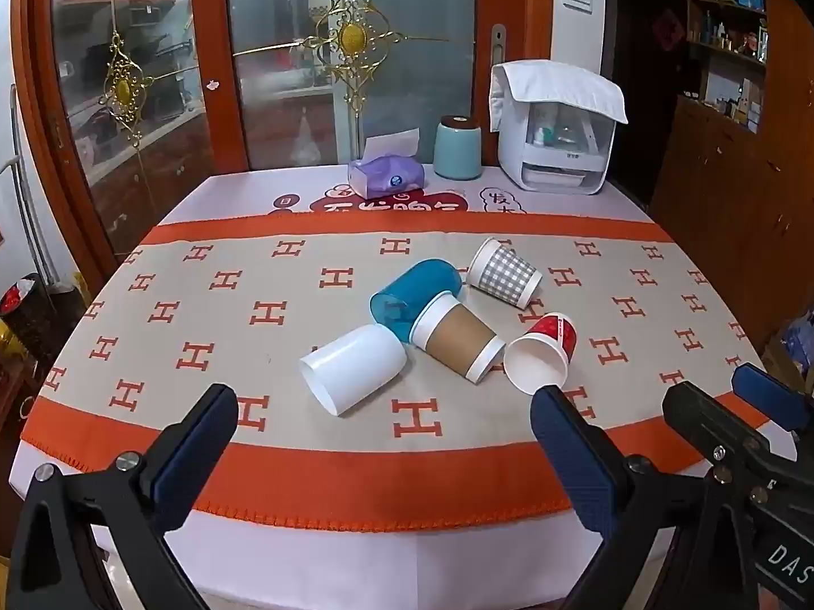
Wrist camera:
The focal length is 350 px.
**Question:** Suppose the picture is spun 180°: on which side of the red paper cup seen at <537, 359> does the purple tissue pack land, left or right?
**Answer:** right

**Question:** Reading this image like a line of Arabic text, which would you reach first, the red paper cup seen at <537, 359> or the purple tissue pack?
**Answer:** the red paper cup

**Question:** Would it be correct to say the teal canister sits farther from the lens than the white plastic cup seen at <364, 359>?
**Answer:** yes

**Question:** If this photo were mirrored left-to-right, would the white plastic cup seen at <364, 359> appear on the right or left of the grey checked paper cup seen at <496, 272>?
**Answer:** right

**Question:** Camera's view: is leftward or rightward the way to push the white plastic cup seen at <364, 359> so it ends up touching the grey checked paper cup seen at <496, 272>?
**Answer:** rightward

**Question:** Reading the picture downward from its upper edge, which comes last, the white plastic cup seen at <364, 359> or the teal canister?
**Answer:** the white plastic cup

